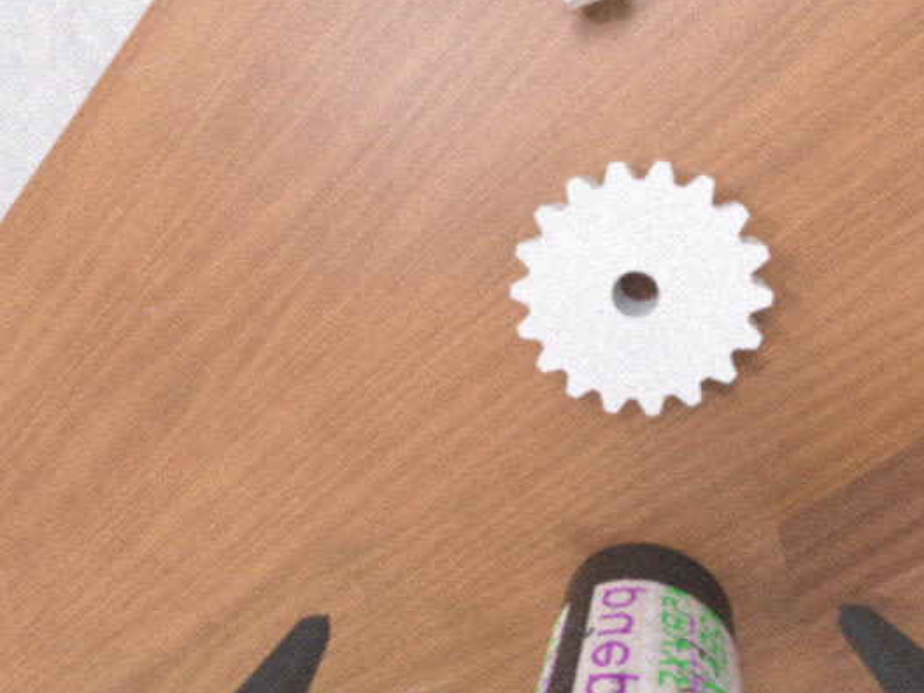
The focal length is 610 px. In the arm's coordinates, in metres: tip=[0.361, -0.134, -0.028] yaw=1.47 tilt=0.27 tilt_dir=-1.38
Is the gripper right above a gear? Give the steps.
Gear: at (621, 325)
Where the gripper would land: (616, 480)
Offset right in the picture ~ 0.001 m
Offset up in the picture ~ 0.042 m
Picture right, in the arm's axes = (cos(yaw), sin(yaw)) = (cos(1.47), sin(1.47)) = (0.101, 0.995)
Picture up, in the arm's axes = (-sin(yaw), cos(yaw)) = (-0.995, 0.101)
Move = offset right * picture right + offset up * picture up = 0.001 * (0.101, 0.995) + 0.042 * (-0.995, 0.101) = (-0.042, 0.005) m
Goal = tip + move = (0.361, -0.134) + (-0.042, 0.005) = (0.319, -0.129) m
Distance to move = sqrt((-0.042)**2 + 0.005**2) = 0.042 m
Lined up (within 0.02 m)? 0.042 >= 0.02, so no
